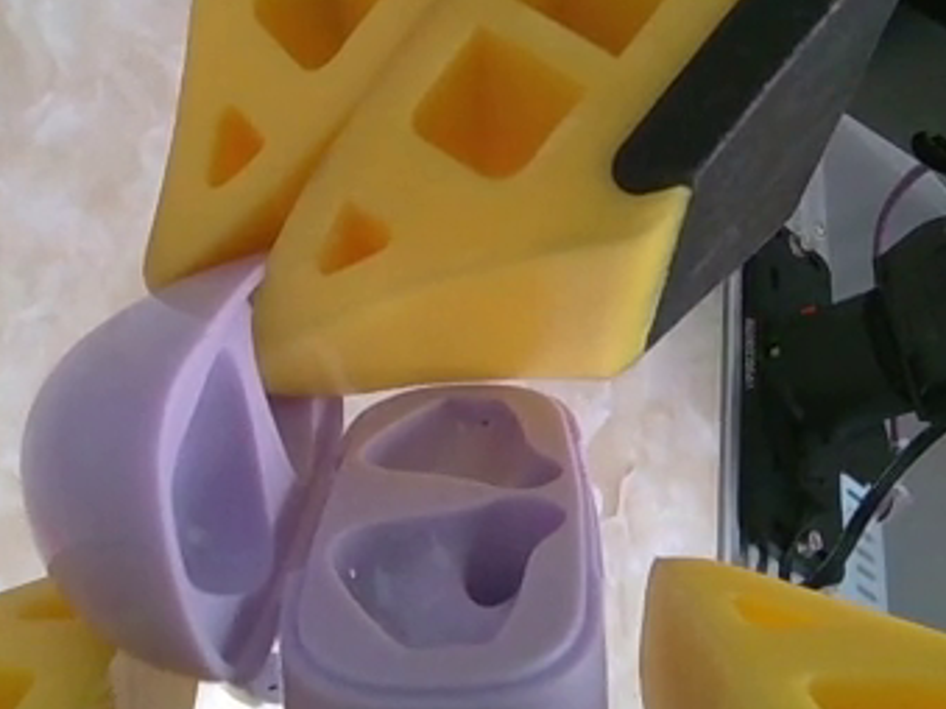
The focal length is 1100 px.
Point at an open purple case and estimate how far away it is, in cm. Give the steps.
Pixel: (439, 601)
Edge pixels: (48, 565), (598, 565)
Size in the image = 598 − 48 = 550 px
Actual size ≈ 3.5 cm
Depth = focal length × actual size / size in the image = 1100 × 3.5 / 550 = 7.0 cm
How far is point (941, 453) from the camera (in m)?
0.663
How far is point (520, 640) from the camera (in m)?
0.065
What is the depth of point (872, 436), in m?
0.555
